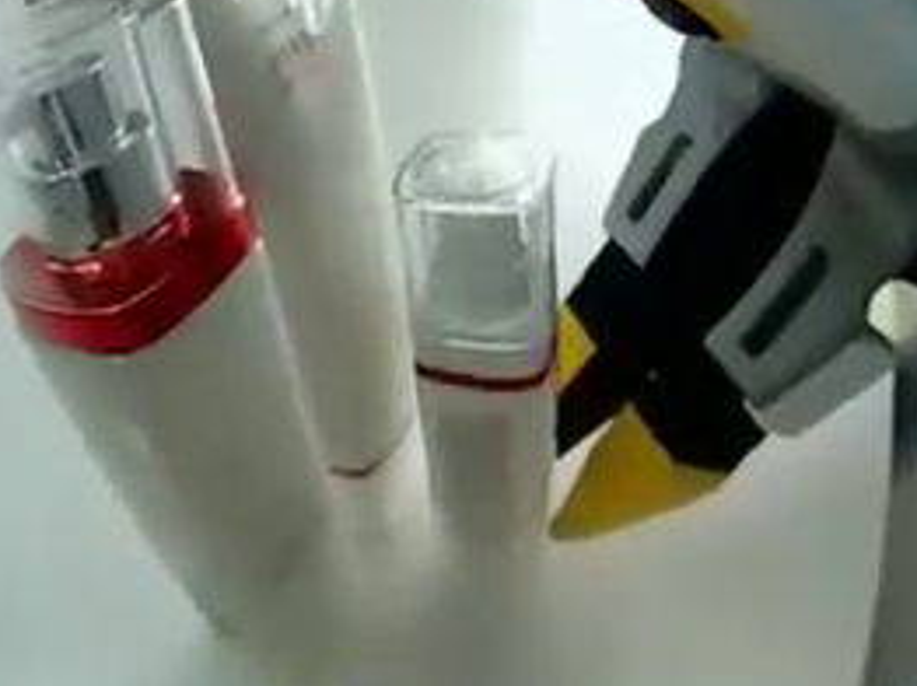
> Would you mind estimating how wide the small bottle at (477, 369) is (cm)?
2.8 centimetres
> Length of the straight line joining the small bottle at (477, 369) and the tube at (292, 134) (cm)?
5.7 centimetres
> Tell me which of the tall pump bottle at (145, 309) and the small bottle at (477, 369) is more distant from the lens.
The small bottle
